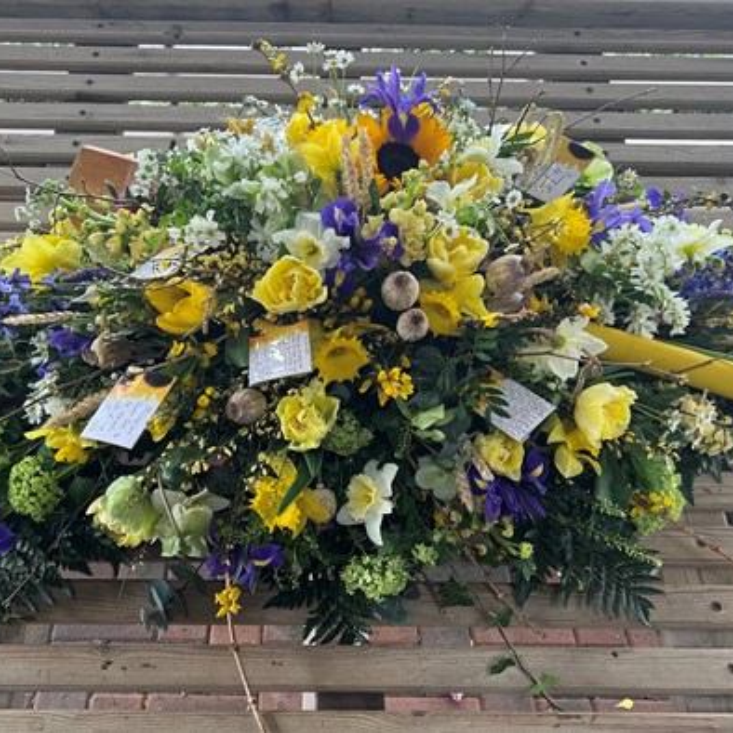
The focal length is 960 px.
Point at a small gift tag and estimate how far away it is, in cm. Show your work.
Position in the image: (127, 410)
Edge pixels: (88, 439), (168, 378)
Span in the image = √((168 - 88)² + (439 - 378)²) = 101 px
Physical span ≈ 9.9 cm
Distance = focal length · physical span / span in the image = 960 · 9.9 / 101 = 94.1 cm
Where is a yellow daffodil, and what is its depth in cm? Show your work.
Position in the image: (43, 255)
Edge pixels: (0, 261), (82, 252)
Span in the image = √((82 - 0)² + (261 - 252)²) = 82 px
Physical span ≈ 9.1 cm
Distance = focal length · physical span / span in the image = 960 · 9.1 / 82 = 106.5 cm
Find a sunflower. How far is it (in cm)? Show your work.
Position in the image: (404, 142)
Edge pixels: (376, 157), (441, 121)
Span in the image = √((441 - 376)² + (157 - 121)²) = 74 px
Physical span ≈ 8.0 cm
Distance = focal length · physical span / span in the image = 960 · 8.0 / 74 = 103.8 cm
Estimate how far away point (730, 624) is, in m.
1.09
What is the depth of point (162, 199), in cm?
108.5
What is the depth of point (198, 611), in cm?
107.3
